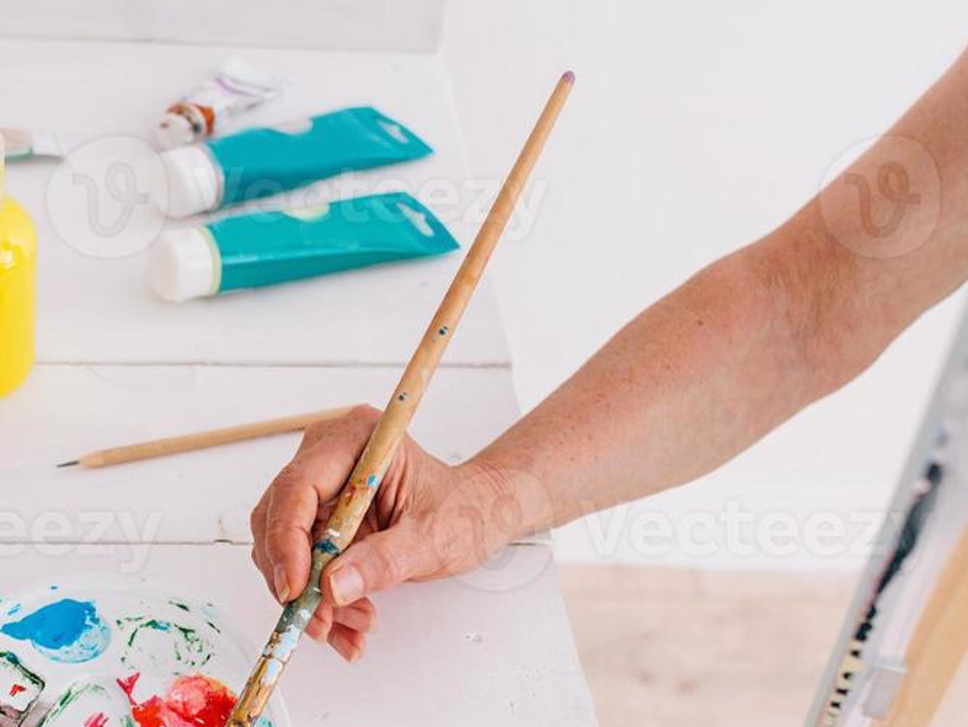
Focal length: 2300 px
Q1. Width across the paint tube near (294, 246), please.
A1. Approx. 0.04 m.

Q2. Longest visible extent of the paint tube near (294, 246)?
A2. Approx. 0.16 m.

